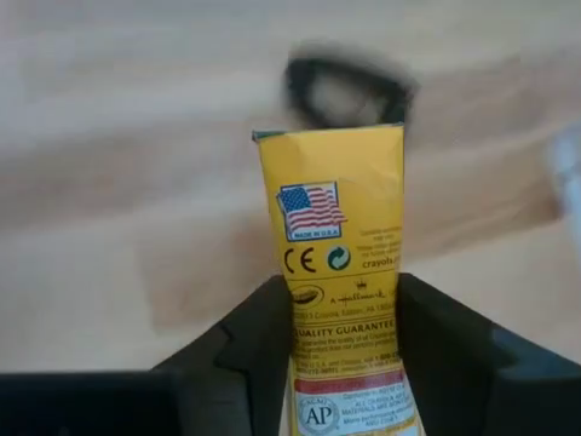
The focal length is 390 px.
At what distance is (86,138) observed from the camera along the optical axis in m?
0.138

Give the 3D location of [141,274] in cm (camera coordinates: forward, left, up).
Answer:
(13.4, 5.0, -1.9)

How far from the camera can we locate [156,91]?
0.483ft

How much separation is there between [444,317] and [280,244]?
0.135 ft

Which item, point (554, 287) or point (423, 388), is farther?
point (554, 287)

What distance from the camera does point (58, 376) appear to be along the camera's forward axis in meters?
0.036

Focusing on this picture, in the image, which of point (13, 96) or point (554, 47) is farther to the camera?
point (554, 47)

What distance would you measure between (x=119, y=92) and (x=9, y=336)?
8.7cm

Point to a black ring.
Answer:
(343, 90)

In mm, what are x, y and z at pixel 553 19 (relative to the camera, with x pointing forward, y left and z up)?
(207, -145, 109)

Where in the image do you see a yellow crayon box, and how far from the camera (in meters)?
(337, 242), 0.094 meters

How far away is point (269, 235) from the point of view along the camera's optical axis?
14.7cm

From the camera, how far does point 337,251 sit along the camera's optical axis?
94mm

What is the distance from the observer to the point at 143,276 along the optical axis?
0.135 m

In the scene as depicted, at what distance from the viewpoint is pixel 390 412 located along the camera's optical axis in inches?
3.72

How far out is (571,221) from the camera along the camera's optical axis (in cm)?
18.3

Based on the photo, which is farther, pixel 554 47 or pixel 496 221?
pixel 554 47

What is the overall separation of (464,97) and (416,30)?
39 millimetres

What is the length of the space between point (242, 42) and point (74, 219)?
92 mm
